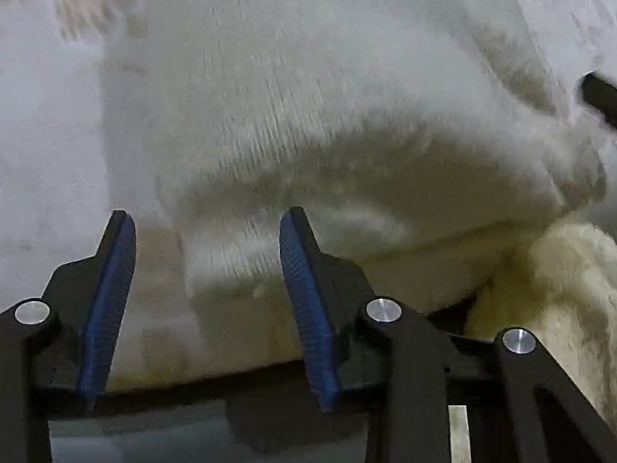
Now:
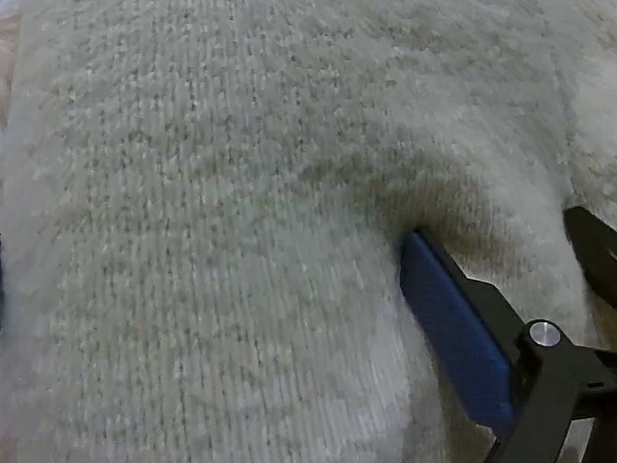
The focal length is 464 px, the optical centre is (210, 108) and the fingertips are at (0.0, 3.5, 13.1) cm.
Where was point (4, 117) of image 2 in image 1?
[102, 27]
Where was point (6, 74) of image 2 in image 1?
[99, 5]
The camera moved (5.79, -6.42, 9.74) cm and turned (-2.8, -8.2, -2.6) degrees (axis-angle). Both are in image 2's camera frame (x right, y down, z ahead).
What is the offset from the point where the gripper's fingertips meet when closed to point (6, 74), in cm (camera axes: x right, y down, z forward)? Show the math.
Match in image 1: (99, 5)
Lens distortion: large, but it has little effect on this depth
With the camera's turn undone = (99, 5) rotated by (2.8, 8.2, 2.6) degrees = (172, -20)
Parallax in x = 172 - 6 = 166 px
Pixels from centre = 172 - 210 = -38 px
Depth = (focal length × move right - pixels from centre × move ahead) / parallax = (464 × 5.79 - (-38) × 9.74) / 166 = (2686.56 - (-370.12)) / 166 = 3056.68 / 166 = 18.4 cm
Right of the camera ≈ -8.7 cm
Down from the camera ≈ -1.4 cm
From the fingertips = (right, down, depth) - fingertips = (-8.7, -1.4, 18.4) - (0.0, 3.5, 13.1) = (-8.7, -4.9, 5.3) cm
Would the fingertips close on that exact spot? no
